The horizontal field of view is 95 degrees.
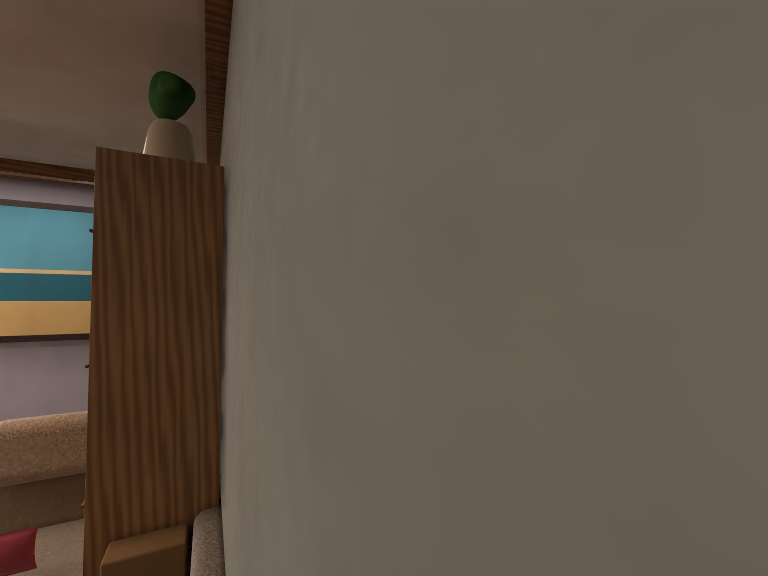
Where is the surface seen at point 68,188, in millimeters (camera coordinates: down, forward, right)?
(-995, 3505, -3155)

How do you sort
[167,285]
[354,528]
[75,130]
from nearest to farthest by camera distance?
[354,528], [167,285], [75,130]

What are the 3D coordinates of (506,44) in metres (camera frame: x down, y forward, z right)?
(-0.062, 0.089, 0.031)

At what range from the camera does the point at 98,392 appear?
1.408m

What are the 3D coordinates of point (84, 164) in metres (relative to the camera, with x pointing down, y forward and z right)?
(-1.186, 3.365, -2.876)

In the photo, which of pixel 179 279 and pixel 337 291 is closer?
pixel 337 291

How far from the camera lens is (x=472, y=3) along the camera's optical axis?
0.101m

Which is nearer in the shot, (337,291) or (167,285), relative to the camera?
(337,291)

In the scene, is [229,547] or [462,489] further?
[229,547]

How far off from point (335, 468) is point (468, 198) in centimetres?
17.2

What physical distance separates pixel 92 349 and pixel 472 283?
178.5 centimetres

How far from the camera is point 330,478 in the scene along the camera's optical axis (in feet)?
0.688

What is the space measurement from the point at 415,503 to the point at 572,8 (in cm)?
14.7

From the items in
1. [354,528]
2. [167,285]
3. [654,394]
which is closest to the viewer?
[654,394]

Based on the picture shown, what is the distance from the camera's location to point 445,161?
112mm

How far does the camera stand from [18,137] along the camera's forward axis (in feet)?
9.217

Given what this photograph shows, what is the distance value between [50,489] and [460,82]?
2.797 m

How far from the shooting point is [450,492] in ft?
0.351

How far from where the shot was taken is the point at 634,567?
0.200ft

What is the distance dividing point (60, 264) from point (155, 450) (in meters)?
3.025

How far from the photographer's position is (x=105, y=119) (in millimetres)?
2532

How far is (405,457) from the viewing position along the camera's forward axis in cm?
13.1

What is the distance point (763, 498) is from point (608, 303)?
33 mm
